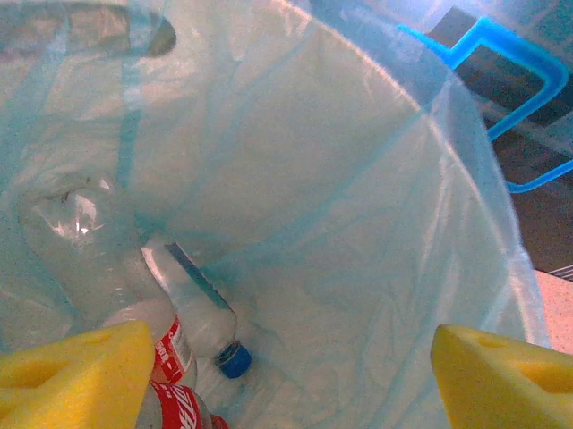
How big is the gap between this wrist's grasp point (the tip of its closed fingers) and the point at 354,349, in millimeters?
152

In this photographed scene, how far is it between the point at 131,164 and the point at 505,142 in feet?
1.237

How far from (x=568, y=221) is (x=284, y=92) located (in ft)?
1.693

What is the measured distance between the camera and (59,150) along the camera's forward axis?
0.191 m

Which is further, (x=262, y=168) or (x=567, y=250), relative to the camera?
(x=567, y=250)

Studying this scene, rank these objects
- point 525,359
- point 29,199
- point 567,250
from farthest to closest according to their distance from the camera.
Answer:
point 567,250
point 29,199
point 525,359

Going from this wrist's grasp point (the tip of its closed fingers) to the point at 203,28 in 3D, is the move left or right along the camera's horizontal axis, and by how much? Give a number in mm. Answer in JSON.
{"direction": "left", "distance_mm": 41}

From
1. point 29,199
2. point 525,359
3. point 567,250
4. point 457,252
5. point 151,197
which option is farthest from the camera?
point 567,250

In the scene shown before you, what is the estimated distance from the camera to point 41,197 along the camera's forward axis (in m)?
0.199

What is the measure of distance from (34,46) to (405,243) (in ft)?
0.631

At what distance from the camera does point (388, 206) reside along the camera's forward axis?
18.6 cm

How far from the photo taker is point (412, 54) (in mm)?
164

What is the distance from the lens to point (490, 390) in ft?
0.223

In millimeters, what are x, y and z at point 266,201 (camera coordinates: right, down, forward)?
(-14, -9, 249)

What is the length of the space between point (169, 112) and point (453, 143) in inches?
6.24

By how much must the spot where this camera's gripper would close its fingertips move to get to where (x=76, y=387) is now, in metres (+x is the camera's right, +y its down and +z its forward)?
(-0.039, -0.003, -0.031)

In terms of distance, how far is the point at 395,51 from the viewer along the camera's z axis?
16.4cm

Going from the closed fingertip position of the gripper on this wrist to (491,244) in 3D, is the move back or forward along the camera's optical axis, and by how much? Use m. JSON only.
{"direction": "forward", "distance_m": 0.056}

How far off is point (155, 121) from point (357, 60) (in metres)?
0.126

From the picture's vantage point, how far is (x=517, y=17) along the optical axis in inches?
10.47

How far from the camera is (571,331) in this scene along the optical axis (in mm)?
603

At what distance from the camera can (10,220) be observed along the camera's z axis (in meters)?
0.191

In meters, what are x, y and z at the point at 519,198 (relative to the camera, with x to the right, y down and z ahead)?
(0.312, -0.020, 0.462)

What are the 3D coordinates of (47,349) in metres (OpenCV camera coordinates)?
(-0.050, 0.029, 0.073)

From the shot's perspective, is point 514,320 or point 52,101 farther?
point 52,101

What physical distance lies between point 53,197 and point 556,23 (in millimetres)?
377

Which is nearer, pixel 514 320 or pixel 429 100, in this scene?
pixel 514 320
